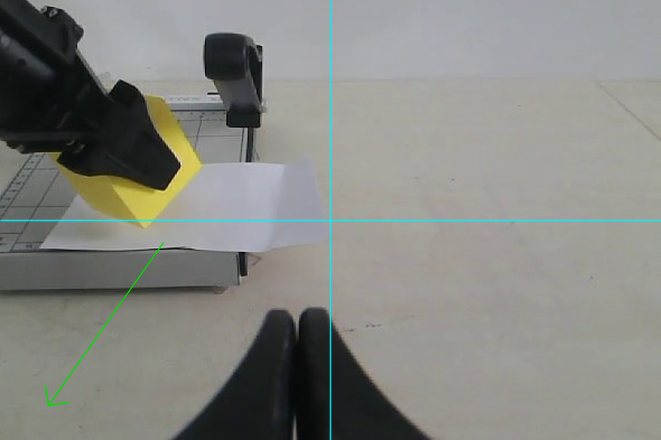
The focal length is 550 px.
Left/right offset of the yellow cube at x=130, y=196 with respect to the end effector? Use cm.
10 left
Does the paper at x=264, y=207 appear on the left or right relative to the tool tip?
left
